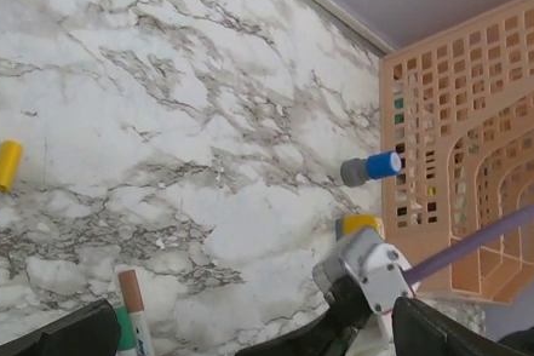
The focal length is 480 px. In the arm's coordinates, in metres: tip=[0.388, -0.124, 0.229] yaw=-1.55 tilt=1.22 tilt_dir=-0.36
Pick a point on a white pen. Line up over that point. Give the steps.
White pen: pixel (128, 280)
Spot straight below the gripper: (21, 323)
Offset right in the image ≈ 0.069 m
Offset up in the image ≈ 0.033 m
Image right, in the arm's axes = (cos(yaw), sin(yaw)) = (cos(-1.55), sin(-1.55)) = (0.021, -1.000)
Image up, in the arm's axes = (-sin(yaw), cos(yaw)) = (1.000, 0.021)
Move = offset right × image right + offset up × image up = 0.069 × (0.021, -1.000) + 0.033 × (1.000, 0.021) = (0.034, -0.068) m
Goal = tip + move = (0.388, -0.124) + (0.034, -0.068) = (0.422, -0.192) m
Distance to move = √(0.034² + (-0.068)²) = 0.076 m
Lined up before the move (within 0.02 m)? 0.076 ≥ 0.02, so no
